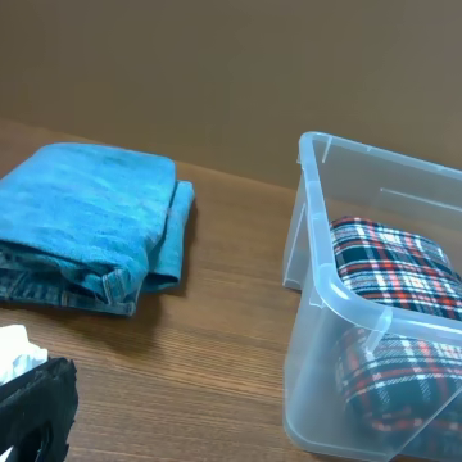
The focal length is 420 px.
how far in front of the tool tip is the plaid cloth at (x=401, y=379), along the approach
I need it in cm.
Around 9.8 cm
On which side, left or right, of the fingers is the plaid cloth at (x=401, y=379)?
Right
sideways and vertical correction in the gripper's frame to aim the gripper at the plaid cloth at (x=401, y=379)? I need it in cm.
6.6 cm right; 10.0 cm down
